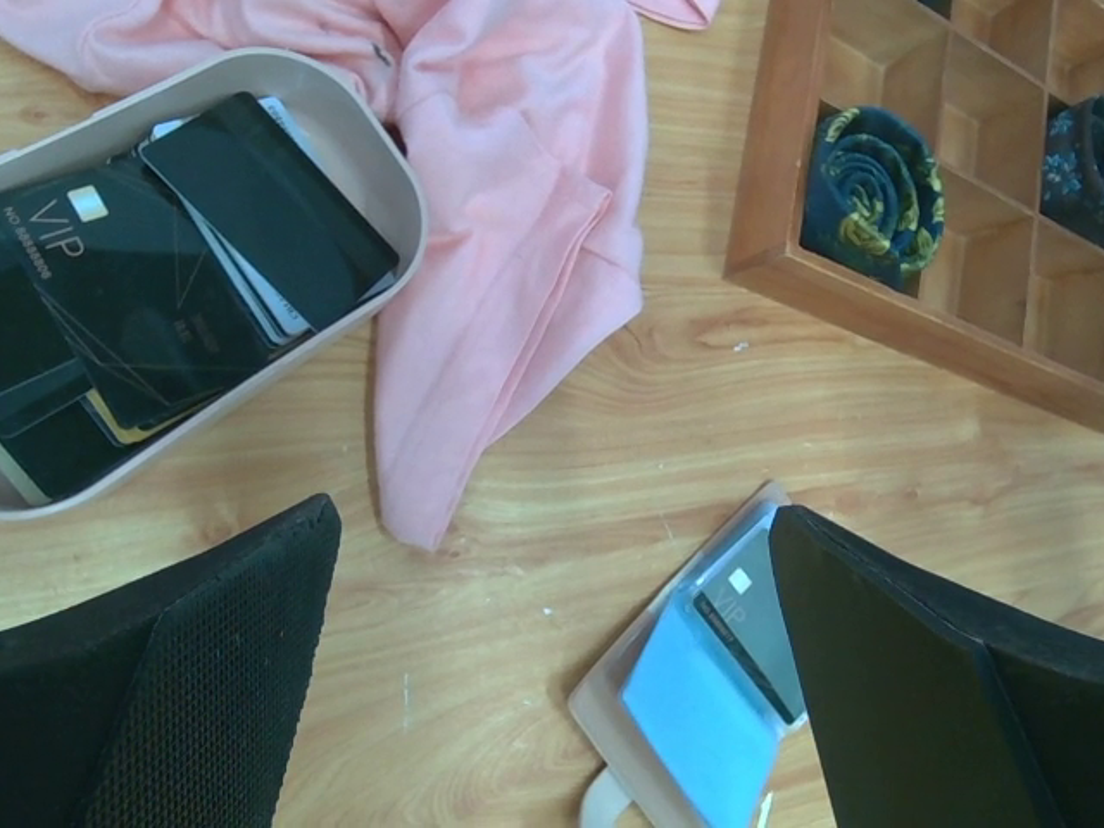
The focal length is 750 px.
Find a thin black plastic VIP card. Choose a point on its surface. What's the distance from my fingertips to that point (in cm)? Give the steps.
Where the fingertips would meet: at (554, 514), depth ≈ 14.9 cm
Thin black plastic VIP card: at (131, 280), depth ≈ 25.2 cm
Ahead = object depth - fingertip depth = 25.2 - 14.9 = 10.3 cm
Right of the fingertips ≈ -14.5 cm
Down from the fingertips ≈ -6.7 cm
Distance = sqrt(ahead^2 + right^2 + down^2) = sqrt(10.3^2 + (-14.5)^2 + (-6.7)^2) = 19.0 cm
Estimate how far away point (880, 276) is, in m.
0.36
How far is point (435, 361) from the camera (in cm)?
31.5
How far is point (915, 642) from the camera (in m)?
0.09
